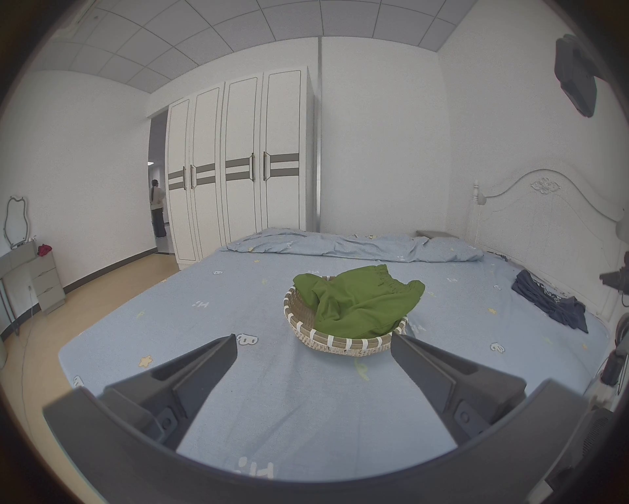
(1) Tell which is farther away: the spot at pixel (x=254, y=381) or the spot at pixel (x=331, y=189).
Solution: spot at pixel (x=331, y=189)
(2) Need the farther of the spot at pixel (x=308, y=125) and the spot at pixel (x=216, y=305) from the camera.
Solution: spot at pixel (x=308, y=125)
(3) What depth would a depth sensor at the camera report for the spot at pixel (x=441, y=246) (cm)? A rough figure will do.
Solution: 89
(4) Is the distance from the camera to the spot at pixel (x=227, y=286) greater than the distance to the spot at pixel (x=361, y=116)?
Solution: no
